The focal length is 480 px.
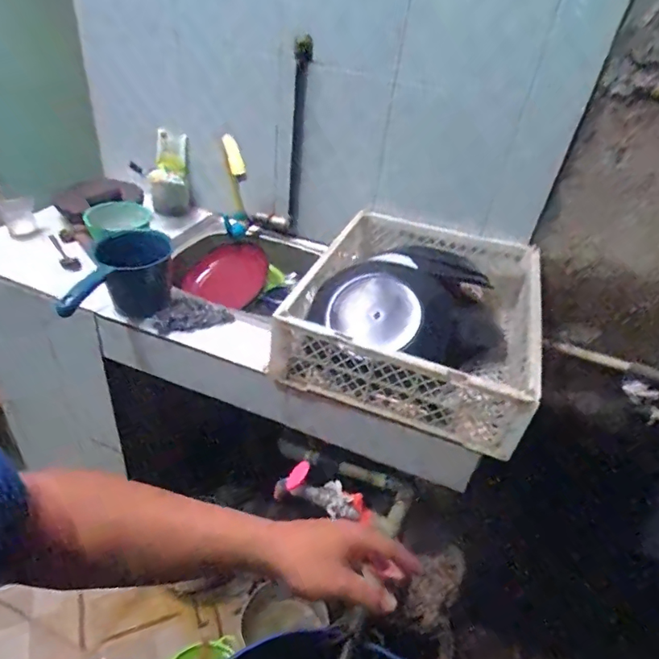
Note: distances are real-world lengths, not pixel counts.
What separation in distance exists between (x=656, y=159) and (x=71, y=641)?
171.3cm

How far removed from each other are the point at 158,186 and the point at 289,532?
1069mm

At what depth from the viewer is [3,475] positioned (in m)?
0.347

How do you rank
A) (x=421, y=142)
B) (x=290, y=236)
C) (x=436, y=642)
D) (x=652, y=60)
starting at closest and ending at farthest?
1. (x=436, y=642)
2. (x=652, y=60)
3. (x=421, y=142)
4. (x=290, y=236)

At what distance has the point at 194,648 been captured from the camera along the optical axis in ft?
3.979

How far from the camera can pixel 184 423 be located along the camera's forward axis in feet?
3.099

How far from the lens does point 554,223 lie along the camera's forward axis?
101.0cm

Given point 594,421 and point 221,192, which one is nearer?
point 594,421

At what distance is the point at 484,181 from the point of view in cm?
118.9

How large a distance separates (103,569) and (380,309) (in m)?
0.539

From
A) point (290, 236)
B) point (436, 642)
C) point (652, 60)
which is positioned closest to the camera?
point (436, 642)

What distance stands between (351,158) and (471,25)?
0.345 meters

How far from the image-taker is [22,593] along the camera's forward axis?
1.252m

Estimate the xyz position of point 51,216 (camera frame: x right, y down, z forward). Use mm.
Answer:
(-679, -276, 1182)

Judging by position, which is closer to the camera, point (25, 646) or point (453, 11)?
point (453, 11)

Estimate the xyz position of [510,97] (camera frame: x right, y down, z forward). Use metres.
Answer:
(0.391, -0.500, 1.045)

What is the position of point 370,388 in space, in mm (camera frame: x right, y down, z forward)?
(65, 95, 773)

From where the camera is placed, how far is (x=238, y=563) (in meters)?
0.433

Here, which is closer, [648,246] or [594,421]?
[648,246]

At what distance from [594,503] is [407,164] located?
949mm

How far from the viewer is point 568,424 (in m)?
1.222

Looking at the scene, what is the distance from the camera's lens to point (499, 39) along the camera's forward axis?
3.148ft

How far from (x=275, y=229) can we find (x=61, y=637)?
1175 mm
